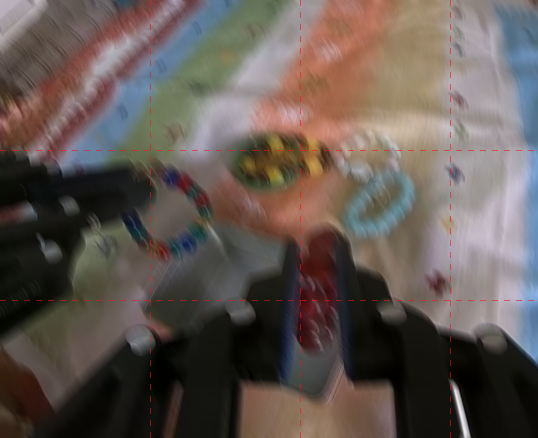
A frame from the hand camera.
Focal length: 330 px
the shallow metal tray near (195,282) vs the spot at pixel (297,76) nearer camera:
the shallow metal tray near (195,282)
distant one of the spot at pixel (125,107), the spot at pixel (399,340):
the spot at pixel (125,107)
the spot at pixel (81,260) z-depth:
334 mm
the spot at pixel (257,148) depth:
355 mm
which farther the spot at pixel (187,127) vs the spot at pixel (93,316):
the spot at pixel (187,127)
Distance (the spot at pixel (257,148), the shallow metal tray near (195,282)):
162 mm
